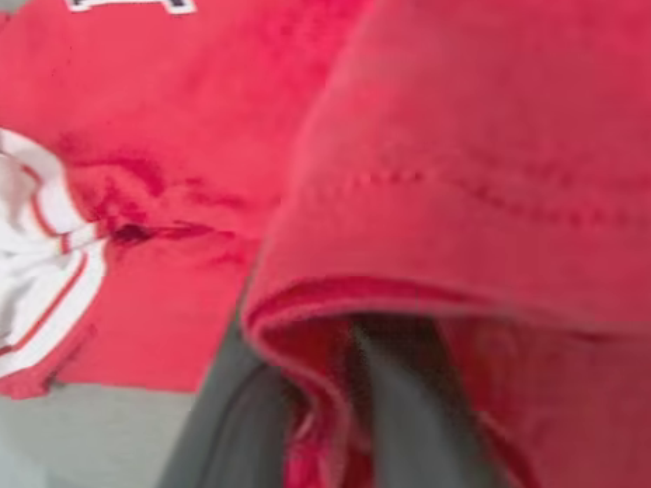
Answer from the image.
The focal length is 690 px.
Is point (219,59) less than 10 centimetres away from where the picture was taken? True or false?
false
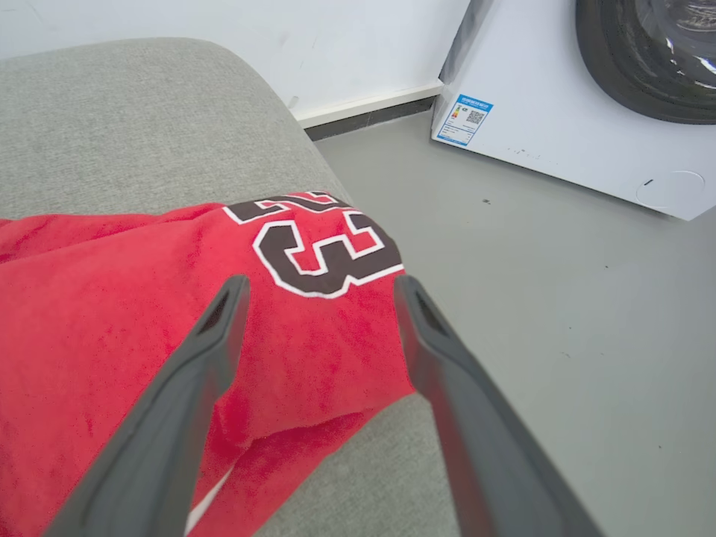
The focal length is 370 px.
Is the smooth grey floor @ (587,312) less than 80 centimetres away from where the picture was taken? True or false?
true
